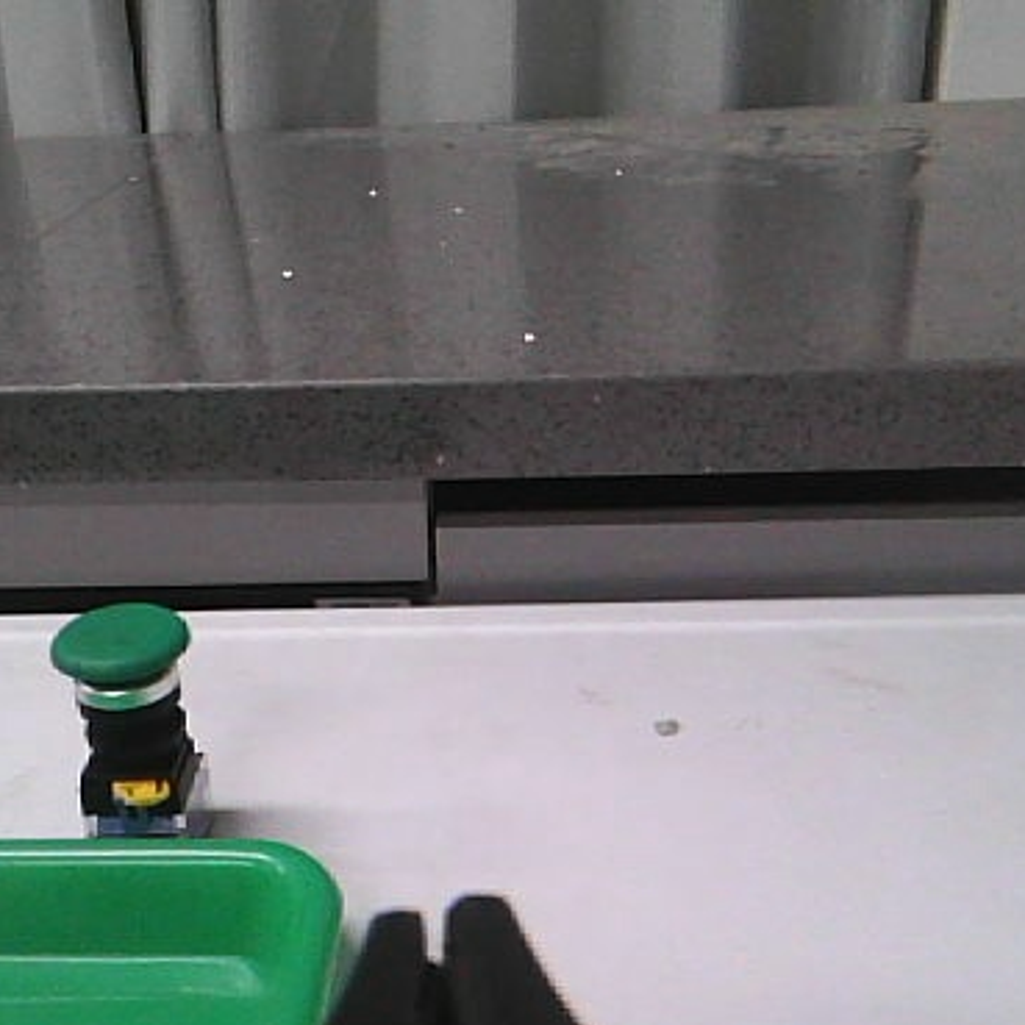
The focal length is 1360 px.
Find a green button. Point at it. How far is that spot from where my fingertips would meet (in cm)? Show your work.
Where the fingertips would meet: at (462, 1009), depth ≈ 11.7 cm
Green button: at (118, 645), depth ≈ 37.7 cm
Ahead = object depth - fingertip depth = 37.7 - 11.7 = 26.0 cm
Right of the fingertips ≈ -8.8 cm
Down from the fingertips ≈ -2.9 cm
Straight-line distance = √(ahead² + right² + down²) = √(26.0² + (-8.8)² + (-2.9)²) = 27.6 cm
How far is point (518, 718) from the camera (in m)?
0.48
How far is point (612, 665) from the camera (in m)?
0.51
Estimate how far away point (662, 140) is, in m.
0.91
